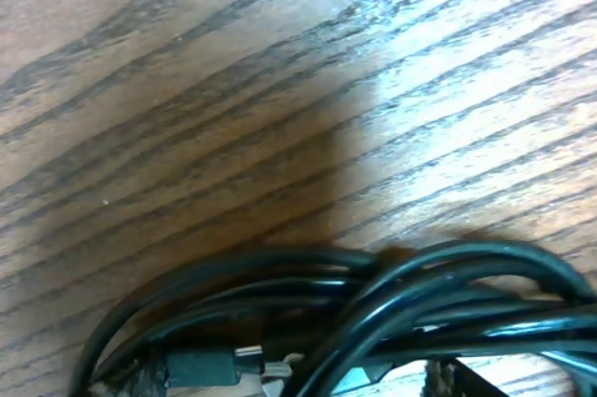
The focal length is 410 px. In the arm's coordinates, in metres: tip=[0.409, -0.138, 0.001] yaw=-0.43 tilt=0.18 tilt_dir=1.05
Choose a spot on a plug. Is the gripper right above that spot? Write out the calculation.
Plug: pixel (225, 366)
Going straight down, the gripper lands at: (294, 367)
Error right in the picture: about -0.017 m
Error up in the picture: about -0.001 m
Picture right, in the arm's axes = (cos(yaw), sin(yaw)) = (cos(-0.43), sin(-0.43)) = (0.909, -0.417)
Picture up, in the arm's axes = (-sin(yaw), cos(yaw)) = (0.417, 0.909)
Move = error right * picture right + error up * picture up = -0.017 * (0.909, -0.417) + (-0.001) * (0.417, 0.909) = (-0.016, 0.006) m
Target = tip + move = (0.409, -0.138) + (-0.016, 0.006) = (0.393, -0.132) m
Distance to move = sqrt((-0.016)^2 + 0.006^2) = 0.017 m
Lined up (within 0.02 m)? 0.017 < 0.02, so yes
